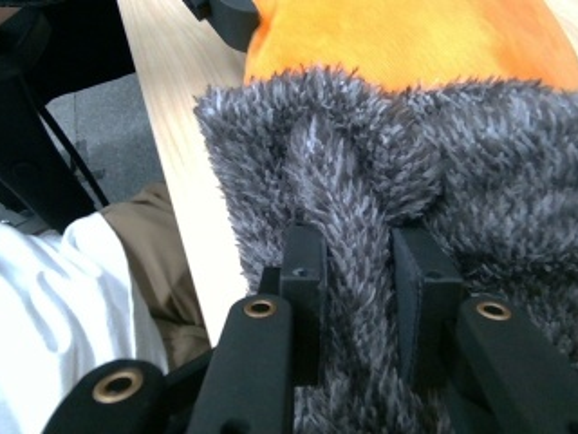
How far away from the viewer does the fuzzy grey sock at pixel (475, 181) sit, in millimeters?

81 millimeters

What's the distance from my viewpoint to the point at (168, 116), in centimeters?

28.7 centimeters

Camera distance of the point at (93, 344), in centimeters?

27.6 centimeters

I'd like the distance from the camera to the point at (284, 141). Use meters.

0.085 meters

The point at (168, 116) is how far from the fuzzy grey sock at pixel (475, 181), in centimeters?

25.0 centimeters

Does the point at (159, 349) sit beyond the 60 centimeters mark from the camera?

no

